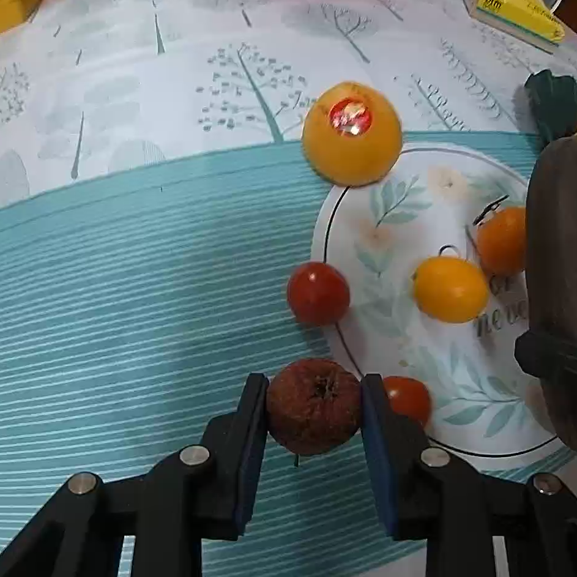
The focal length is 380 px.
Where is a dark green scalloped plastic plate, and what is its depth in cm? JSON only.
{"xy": [563, 106], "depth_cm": 28.5}
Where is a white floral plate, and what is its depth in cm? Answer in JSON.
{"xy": [376, 231], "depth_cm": 19.7}
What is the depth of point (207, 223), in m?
0.185
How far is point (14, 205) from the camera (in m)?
0.175
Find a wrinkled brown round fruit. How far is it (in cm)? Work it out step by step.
Location: (311, 399)
Endpoints: (313, 358), (313, 454)
Size in the image = 454 − 358 = 96 px
True size ≈ 2.9 cm
Distance = focal length × true size / size in the image = 380 × 2.9 / 96 = 11.5 cm
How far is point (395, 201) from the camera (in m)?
0.208
